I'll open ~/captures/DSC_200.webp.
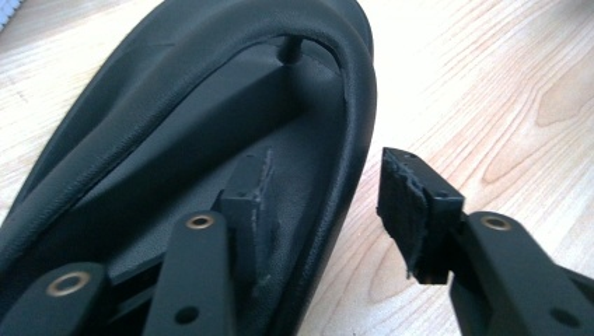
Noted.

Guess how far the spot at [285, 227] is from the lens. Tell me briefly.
4.7 inches, roughly.
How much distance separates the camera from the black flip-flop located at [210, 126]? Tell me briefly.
Approximately 5.2 inches.
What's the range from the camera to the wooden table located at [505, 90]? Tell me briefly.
The depth is 7.3 inches.
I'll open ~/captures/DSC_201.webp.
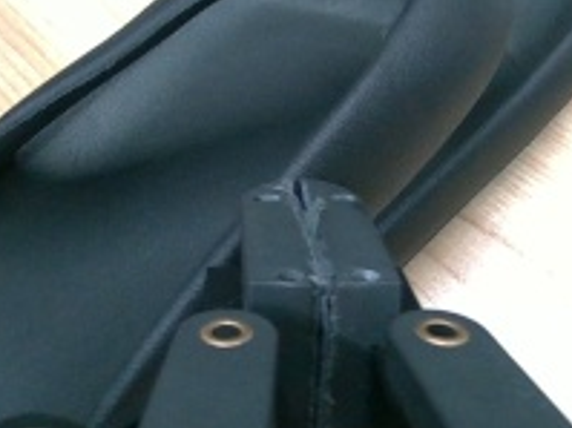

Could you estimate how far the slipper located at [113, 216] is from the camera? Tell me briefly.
Roughly 6.0 inches.
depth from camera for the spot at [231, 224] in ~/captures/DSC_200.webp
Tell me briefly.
2.9 inches from the camera.
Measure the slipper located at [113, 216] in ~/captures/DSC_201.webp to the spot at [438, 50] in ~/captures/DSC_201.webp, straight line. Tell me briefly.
About 3.3 inches, straight-line.
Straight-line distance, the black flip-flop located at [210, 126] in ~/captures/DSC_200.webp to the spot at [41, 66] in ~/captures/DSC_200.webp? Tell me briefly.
About 3.4 inches.
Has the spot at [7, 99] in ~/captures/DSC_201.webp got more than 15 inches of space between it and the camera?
no
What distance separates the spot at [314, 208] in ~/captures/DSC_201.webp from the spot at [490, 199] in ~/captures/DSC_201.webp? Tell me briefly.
It's about 3.4 inches.
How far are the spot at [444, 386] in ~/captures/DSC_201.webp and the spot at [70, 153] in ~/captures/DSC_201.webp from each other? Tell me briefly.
Approximately 5.0 inches.
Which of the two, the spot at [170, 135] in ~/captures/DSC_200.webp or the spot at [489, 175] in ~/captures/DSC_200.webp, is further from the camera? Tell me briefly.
That would be the spot at [489, 175] in ~/captures/DSC_200.webp.
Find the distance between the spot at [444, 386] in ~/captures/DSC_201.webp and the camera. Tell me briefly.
I'd say 2.5 inches.
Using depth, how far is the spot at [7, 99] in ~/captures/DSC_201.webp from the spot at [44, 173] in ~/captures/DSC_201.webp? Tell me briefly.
Roughly 2.9 inches in a straight line.
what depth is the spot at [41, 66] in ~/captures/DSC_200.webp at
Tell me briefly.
Around 5.6 inches.
